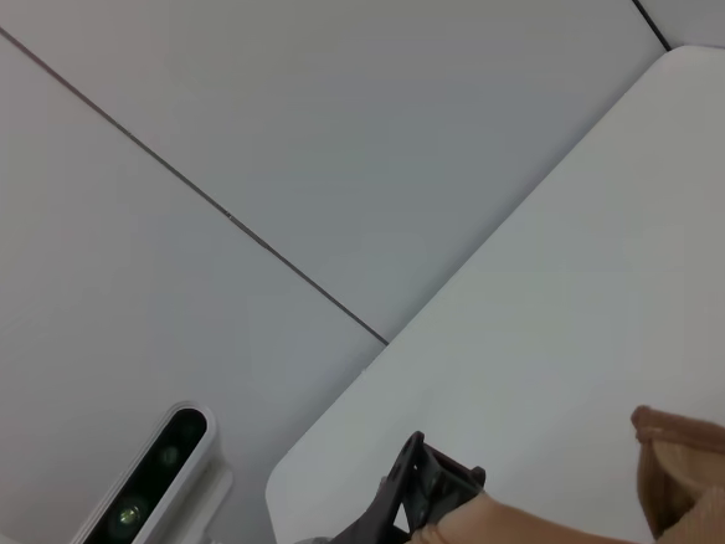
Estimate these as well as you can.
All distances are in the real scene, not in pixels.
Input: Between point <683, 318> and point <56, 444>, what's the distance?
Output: around 22.1 inches
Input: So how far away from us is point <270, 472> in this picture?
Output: around 31.3 inches
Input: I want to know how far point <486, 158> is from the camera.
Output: around 28.5 inches
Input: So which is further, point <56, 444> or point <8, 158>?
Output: point <56, 444>
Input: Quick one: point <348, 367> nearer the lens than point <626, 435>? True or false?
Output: false
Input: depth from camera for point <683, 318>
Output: around 19.9 inches
